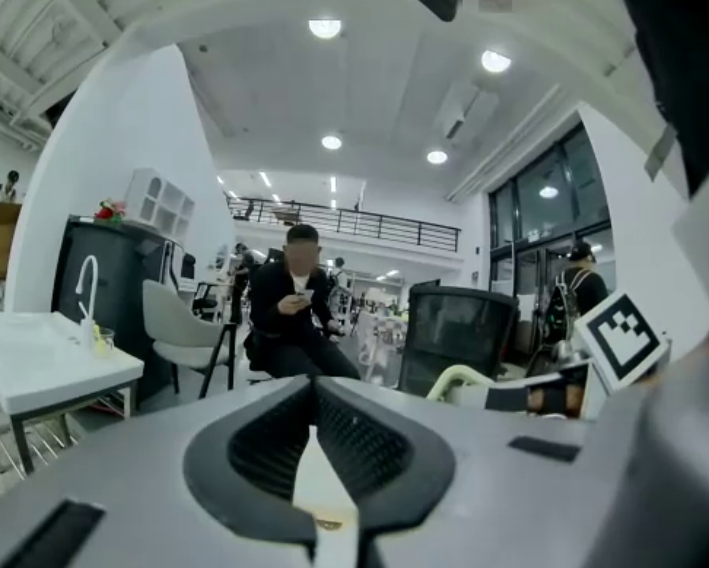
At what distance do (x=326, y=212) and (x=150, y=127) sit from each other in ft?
18.846

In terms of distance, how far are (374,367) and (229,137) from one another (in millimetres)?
8306

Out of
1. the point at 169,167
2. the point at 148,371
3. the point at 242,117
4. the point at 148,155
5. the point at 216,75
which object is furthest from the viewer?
the point at 242,117

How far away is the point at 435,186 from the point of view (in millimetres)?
7318

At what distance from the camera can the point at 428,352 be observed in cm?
112.6

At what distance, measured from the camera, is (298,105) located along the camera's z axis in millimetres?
4871

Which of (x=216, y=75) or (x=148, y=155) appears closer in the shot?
(x=148, y=155)

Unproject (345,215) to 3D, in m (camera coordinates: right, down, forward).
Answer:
(-0.277, -2.270, 7.078)

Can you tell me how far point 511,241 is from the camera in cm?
513.2

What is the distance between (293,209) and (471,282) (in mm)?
6021

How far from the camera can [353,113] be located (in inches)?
201.84

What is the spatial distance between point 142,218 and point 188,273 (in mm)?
1424

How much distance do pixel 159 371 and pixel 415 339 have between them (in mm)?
1606

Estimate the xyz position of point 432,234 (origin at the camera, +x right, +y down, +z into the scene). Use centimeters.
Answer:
(258.8, -159.5, 710.4)

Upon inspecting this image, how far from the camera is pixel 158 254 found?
0.973 meters

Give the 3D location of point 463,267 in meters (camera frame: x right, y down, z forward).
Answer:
(3.436, -0.473, 6.788)

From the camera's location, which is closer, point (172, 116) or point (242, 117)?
point (172, 116)

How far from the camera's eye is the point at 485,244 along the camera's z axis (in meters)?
5.913

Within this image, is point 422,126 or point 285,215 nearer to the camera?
point 422,126

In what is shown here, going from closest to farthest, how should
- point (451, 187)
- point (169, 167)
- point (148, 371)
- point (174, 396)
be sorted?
point (148, 371)
point (174, 396)
point (169, 167)
point (451, 187)

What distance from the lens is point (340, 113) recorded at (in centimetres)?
513.8

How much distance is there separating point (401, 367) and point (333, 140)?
596.3 cm

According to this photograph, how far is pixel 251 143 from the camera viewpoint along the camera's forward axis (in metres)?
6.190
